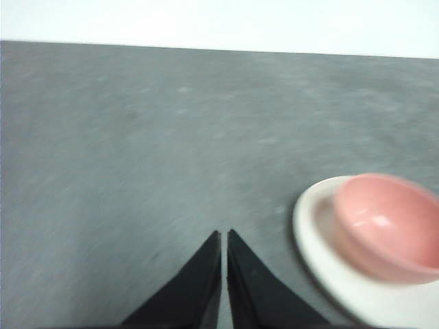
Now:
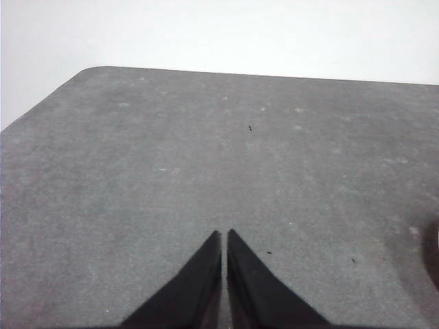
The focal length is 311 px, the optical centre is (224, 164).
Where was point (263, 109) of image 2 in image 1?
[145, 90]
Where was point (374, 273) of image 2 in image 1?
hidden
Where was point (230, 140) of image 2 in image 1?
[112, 132]
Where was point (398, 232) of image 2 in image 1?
[267, 213]
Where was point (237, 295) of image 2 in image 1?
on the gripper
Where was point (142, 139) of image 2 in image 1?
[3, 141]
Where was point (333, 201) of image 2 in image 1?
[214, 191]
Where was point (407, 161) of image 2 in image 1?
[277, 140]
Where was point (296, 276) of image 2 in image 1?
hidden
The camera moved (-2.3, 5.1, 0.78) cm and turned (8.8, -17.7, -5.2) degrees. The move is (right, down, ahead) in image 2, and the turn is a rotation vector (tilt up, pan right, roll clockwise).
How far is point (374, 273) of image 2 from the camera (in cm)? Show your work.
Same point in image 1: hidden, so can't triangulate
Depth by eye: about 26.0 cm
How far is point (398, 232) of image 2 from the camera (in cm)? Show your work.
Same point in image 1: (267, 213)
Lens distortion: small
Without the rotation = (267, 213) rotated by (-8.8, 17.7, 5.2) degrees = (369, 280)
Parallax in y = 280 - 232 = 48 px
Pixels from centre = 280 - 164 = 116 px
Depth = (focal length * move down - pixels from centre * move ahead) / parallax = (311 * 5.1 - 116 * 0.78) / 48 = (1586.1 - 90.48) / 48 = 1495.62 / 48 = 31.2 cm
